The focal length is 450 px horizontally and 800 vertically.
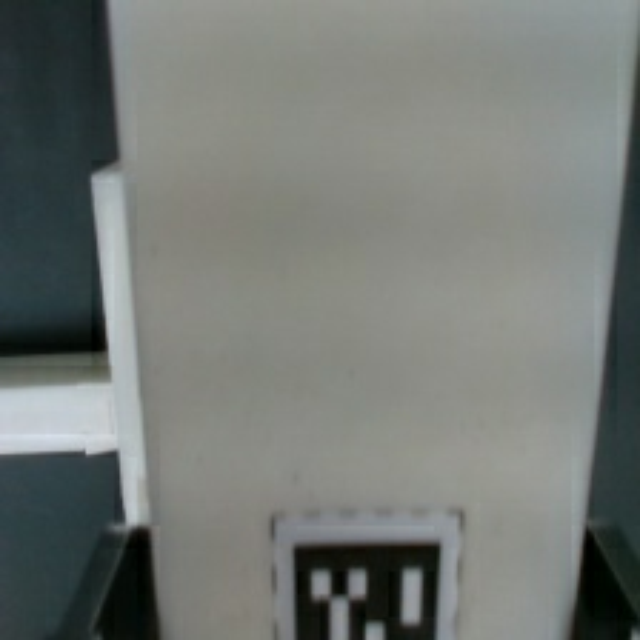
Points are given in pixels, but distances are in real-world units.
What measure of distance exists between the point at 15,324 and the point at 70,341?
3.0cm

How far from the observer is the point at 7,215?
24.4 cm

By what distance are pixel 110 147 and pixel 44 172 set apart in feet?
0.120

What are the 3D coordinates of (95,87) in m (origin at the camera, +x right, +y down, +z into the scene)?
(-0.118, -0.066, 0.234)

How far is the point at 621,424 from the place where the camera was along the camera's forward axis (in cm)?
26.0

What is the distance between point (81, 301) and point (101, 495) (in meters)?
0.066

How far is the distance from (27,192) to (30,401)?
0.205ft

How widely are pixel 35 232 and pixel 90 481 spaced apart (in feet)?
0.277

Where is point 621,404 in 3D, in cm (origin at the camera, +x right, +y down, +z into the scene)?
(16.9, 2.9, 25.8)

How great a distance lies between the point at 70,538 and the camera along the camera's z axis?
271 millimetres

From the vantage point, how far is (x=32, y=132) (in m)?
0.237

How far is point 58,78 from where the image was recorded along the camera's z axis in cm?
23.3

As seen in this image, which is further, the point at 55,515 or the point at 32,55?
the point at 55,515

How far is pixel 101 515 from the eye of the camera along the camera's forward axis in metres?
0.268

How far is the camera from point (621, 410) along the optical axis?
0.259m

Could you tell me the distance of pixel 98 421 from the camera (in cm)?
24.1

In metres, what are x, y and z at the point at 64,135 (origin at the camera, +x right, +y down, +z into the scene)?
(-0.136, -0.053, 0.237)

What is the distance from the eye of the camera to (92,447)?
245mm
